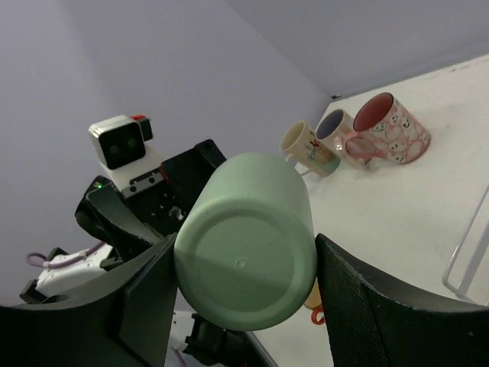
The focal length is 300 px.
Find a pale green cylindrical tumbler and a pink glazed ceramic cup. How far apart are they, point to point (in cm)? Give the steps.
Pale green cylindrical tumbler: at (245, 248), depth ~ 10.8 cm
Pink glazed ceramic cup: at (399, 139), depth ~ 53.4 cm
Offset in the image plane ~ 29.0 cm
Depth offset = 53.4 - 10.8 = 42.6 cm
Total distance = sqrt(offset in the image plane**2 + depth offset**2) = sqrt(29.0**2 + 42.6**2) = 51.5 cm
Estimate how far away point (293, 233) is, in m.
0.11
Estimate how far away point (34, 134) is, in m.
0.72
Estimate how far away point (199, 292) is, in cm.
11.4
